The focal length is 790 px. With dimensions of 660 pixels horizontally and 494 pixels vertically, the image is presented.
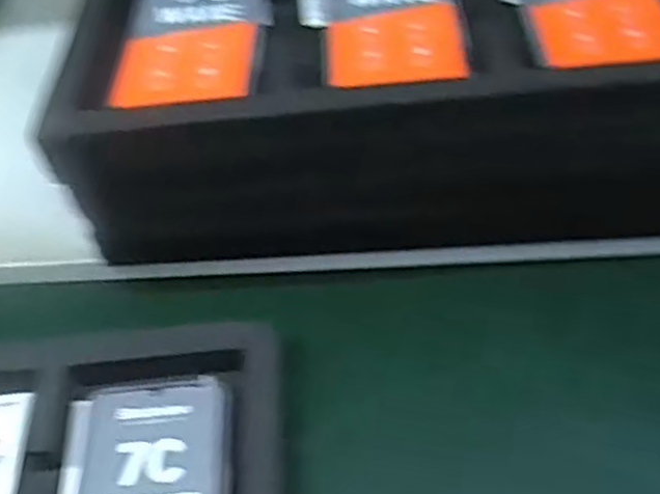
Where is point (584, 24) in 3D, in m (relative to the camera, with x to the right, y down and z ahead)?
(0.143, -0.125, 0.440)

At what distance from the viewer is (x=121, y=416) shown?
0.43 meters

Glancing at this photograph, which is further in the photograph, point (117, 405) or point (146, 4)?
point (146, 4)

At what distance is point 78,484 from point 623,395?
0.30 meters

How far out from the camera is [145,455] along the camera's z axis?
1.357 ft

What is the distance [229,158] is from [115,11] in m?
0.14

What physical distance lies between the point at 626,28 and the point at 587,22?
21 millimetres

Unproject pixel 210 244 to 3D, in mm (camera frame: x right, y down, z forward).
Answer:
(-72, -2, 473)

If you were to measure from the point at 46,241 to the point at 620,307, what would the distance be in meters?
0.38

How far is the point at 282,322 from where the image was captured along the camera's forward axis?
0.48m

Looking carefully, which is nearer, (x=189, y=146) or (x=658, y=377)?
(x=189, y=146)

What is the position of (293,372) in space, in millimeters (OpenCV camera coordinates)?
(-21, 72, 454)

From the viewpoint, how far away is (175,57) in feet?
1.47

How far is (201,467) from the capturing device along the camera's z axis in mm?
408

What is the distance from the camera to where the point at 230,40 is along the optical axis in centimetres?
46.2

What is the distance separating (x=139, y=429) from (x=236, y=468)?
59 mm

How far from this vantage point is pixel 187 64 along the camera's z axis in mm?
442

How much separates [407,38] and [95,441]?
0.922 ft

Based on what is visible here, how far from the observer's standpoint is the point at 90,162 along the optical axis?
16.02 inches

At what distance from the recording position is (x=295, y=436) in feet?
1.41

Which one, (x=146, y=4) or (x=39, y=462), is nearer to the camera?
(x=39, y=462)
